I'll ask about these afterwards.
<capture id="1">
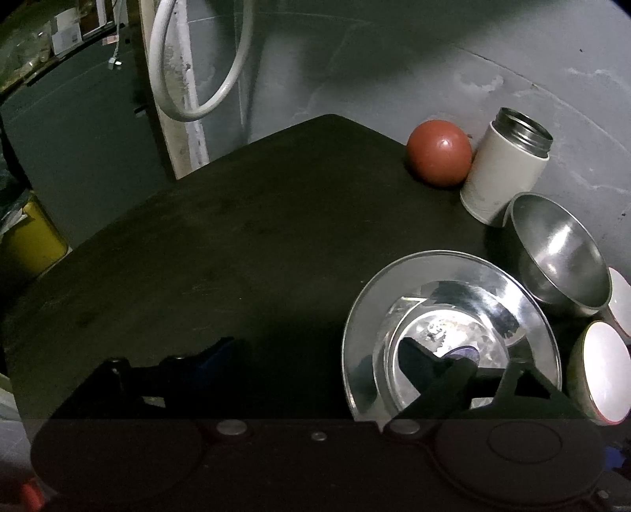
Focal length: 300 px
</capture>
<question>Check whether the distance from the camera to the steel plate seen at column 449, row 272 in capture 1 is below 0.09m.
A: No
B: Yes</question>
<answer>A</answer>
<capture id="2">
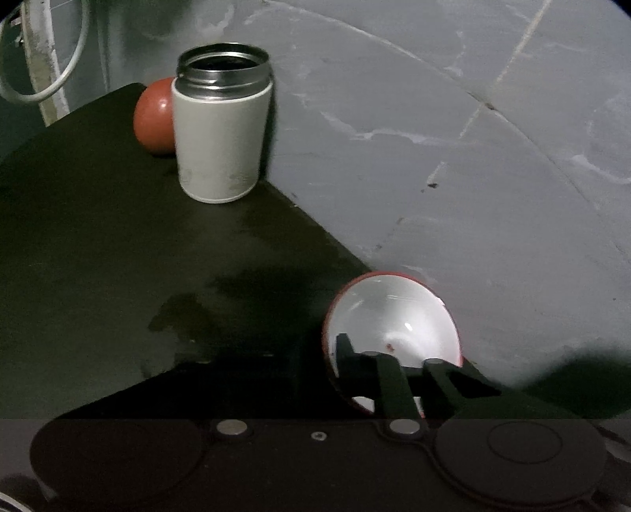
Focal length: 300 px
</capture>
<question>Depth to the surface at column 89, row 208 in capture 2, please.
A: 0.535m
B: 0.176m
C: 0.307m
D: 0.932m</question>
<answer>B</answer>
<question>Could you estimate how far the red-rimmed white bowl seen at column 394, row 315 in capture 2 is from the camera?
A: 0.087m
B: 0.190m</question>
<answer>B</answer>
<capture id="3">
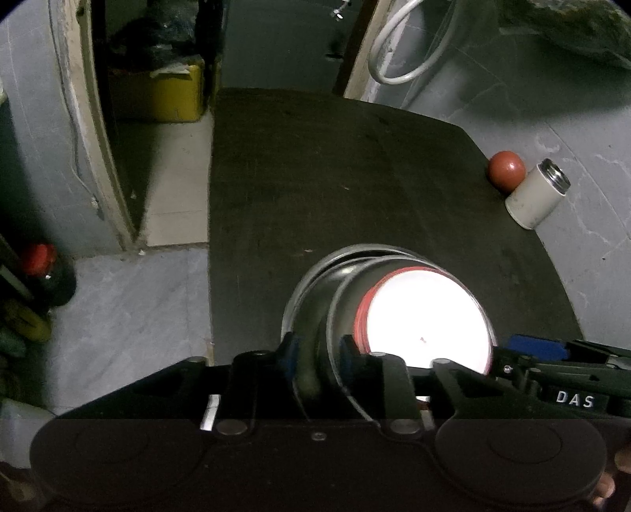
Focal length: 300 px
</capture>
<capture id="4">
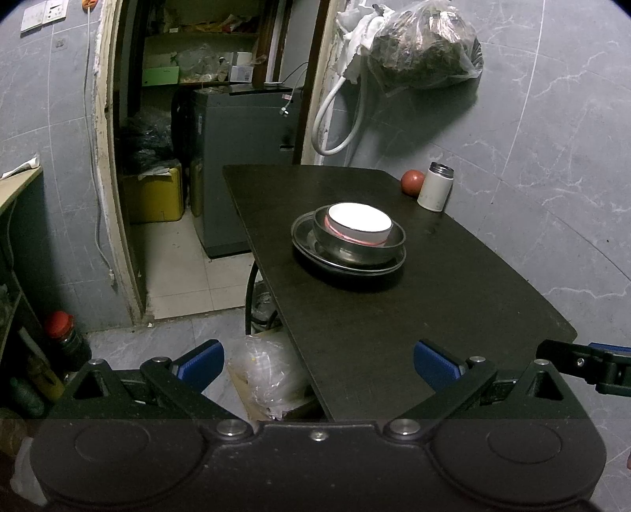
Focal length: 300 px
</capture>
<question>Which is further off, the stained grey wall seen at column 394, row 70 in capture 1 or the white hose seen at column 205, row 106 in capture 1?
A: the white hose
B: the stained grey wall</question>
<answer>A</answer>
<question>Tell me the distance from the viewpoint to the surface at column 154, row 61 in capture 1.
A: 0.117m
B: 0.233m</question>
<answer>B</answer>
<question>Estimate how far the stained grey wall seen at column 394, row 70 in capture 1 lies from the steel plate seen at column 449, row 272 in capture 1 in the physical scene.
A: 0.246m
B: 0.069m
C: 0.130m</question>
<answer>A</answer>
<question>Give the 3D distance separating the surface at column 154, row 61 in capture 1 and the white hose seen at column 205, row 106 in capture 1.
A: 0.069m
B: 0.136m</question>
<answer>B</answer>
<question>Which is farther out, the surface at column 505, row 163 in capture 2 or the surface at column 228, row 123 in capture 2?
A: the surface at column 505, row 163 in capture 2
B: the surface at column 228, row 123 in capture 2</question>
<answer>B</answer>
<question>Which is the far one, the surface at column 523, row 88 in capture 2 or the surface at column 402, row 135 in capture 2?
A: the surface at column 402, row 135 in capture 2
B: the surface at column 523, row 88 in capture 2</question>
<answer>A</answer>
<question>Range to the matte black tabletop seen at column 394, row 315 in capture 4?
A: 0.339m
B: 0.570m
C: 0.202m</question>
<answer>A</answer>
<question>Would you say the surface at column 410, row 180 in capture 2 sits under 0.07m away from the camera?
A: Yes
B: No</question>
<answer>B</answer>
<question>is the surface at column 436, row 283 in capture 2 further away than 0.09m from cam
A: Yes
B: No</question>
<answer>A</answer>
